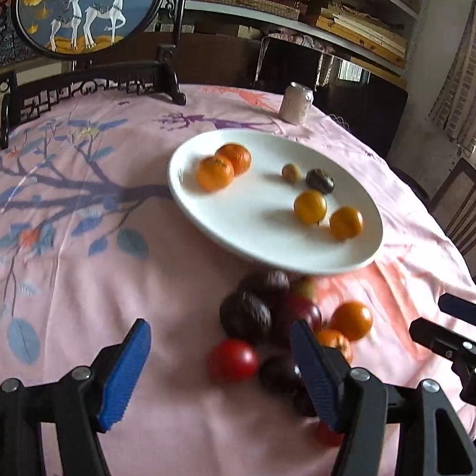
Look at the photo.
(1) Grasp planning: width of the wrinkled passion fruit at pixel (244, 314)?
Solution: roughly 0.036 meters
(2) Could you estimate how far the pink flowered cloth at pixel (41, 248) is from the camera?
Solution: Around 0.202 meters.
(3) Tell me the distance between the camera and the wrinkled passion fruit at pixel (244, 314).
Solution: Depth: 0.165 meters.
